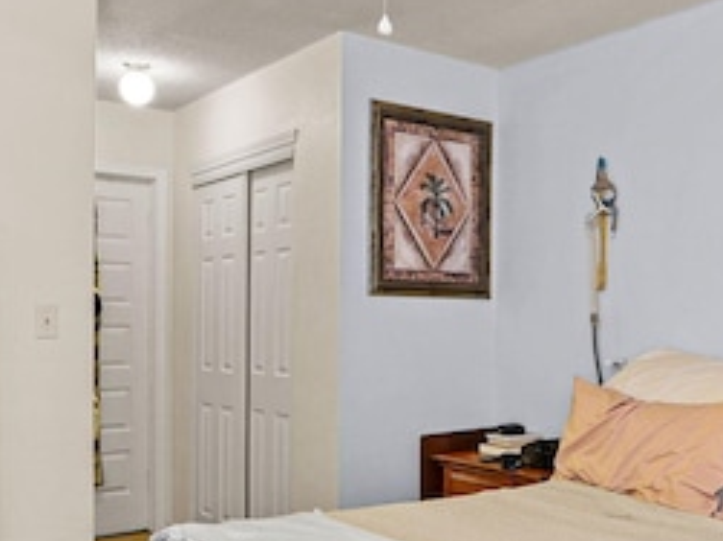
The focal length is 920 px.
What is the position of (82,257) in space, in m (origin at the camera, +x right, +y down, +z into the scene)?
(-0.96, -0.03, 3.34)

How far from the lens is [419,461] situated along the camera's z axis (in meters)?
4.00

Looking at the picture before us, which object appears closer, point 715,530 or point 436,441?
point 715,530

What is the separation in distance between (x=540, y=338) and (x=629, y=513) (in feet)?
5.02

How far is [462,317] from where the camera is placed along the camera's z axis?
418 centimetres

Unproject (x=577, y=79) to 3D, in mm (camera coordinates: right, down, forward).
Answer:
(937, -815, 3952)

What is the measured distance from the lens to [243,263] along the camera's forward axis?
15.7ft

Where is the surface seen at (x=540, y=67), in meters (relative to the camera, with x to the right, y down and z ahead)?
(0.81, -0.90, 4.14)

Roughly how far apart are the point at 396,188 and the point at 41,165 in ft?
4.69

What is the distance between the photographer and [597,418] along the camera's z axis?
3.05 m

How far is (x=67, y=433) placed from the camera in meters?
3.28

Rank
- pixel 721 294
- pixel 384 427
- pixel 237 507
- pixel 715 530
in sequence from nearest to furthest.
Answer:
pixel 715 530 < pixel 721 294 < pixel 384 427 < pixel 237 507

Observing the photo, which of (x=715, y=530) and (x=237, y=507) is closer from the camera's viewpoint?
(x=715, y=530)

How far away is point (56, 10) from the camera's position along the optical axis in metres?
3.34

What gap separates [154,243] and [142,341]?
0.57 metres

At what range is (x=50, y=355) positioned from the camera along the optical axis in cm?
326

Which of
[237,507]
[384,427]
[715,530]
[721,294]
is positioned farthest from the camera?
[237,507]

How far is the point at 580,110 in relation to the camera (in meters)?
3.93

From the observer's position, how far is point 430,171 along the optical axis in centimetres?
412

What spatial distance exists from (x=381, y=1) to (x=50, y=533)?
2.25m

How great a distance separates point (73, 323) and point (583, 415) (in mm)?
1806

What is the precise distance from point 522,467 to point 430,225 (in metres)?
1.18

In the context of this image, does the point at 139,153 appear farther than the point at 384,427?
Yes
